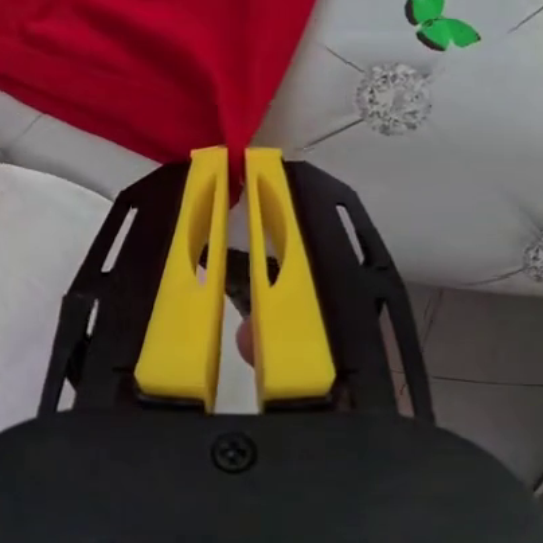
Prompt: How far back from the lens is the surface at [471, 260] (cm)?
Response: Looks like 23.5 centimeters.

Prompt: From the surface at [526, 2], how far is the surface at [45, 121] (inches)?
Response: Roughly 14.6 inches in a straight line.

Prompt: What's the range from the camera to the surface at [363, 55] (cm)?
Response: Around 19.6 centimeters.

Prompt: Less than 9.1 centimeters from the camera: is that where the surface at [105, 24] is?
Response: No.

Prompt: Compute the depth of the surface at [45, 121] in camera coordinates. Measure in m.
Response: The camera is 0.260 meters from the surface at [45, 121].

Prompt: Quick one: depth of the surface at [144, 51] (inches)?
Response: Estimated at 8.3 inches.

